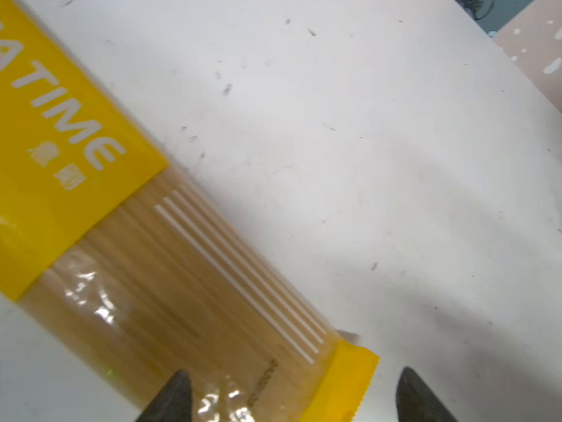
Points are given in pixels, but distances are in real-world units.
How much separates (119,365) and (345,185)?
0.178m

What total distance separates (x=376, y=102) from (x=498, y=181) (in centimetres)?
18.6

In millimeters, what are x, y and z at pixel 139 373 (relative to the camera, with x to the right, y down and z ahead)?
(-58, 62, 139)

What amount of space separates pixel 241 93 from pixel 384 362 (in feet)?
0.649

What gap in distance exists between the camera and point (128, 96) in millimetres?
186

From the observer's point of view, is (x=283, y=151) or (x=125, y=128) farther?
(x=283, y=151)

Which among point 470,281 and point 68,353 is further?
point 470,281

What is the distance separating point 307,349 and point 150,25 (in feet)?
0.670

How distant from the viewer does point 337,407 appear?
0.577 ft

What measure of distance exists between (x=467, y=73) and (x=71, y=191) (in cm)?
44.7

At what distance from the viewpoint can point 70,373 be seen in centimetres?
14.4

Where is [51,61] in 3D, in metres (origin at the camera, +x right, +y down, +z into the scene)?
(-0.104, -0.064, 0.149)

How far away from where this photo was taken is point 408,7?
375 mm

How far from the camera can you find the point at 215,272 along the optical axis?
0.520 feet

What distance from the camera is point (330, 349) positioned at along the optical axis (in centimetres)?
17.9

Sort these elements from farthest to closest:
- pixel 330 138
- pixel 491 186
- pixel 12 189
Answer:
pixel 491 186 → pixel 330 138 → pixel 12 189

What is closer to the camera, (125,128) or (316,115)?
(125,128)

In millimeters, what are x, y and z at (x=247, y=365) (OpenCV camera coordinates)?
(-15, 67, 155)

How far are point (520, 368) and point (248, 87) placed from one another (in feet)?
1.069

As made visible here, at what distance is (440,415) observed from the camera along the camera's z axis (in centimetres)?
7.4

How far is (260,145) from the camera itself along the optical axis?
21.9cm

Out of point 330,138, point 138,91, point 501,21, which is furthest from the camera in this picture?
point 501,21

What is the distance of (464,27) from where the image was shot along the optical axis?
43.5cm
